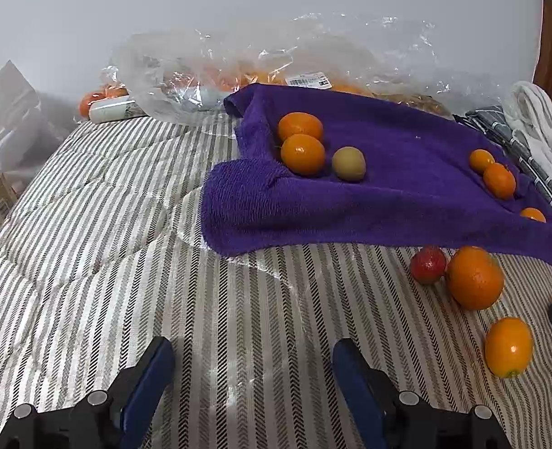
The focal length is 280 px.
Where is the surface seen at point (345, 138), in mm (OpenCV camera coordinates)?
(70, -88, 269)

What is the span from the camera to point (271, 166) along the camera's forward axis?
0.476ft

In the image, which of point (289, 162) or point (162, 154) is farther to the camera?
point (162, 154)

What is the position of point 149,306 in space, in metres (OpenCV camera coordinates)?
(-0.062, 0.039, 0.123)

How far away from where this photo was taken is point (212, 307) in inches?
5.04

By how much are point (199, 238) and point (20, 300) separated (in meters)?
0.12

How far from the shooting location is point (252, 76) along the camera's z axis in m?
0.34

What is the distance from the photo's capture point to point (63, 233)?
0.16m

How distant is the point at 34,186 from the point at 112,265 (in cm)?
16.7

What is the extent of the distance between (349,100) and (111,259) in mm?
292

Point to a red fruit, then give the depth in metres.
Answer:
(428, 265), 0.141 metres

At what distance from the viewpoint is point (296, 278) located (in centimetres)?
14.5

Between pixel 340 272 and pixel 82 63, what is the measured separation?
1.725 ft

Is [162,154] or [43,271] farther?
[162,154]

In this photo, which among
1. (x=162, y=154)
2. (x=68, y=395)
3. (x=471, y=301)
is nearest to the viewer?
(x=68, y=395)

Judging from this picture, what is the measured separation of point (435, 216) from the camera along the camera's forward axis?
0.16 meters

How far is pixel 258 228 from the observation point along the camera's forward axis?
14.8cm

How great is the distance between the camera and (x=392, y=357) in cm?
11.5
